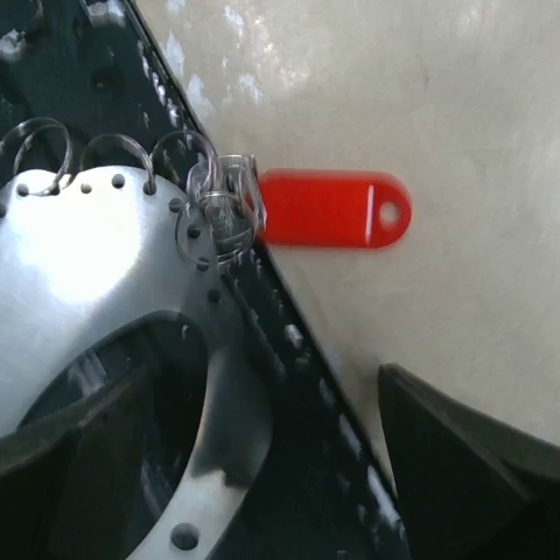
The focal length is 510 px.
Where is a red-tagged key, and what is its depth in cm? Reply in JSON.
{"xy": [334, 209], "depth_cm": 15.0}
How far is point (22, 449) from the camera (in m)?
0.086
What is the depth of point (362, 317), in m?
0.155
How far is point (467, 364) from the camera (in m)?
0.152
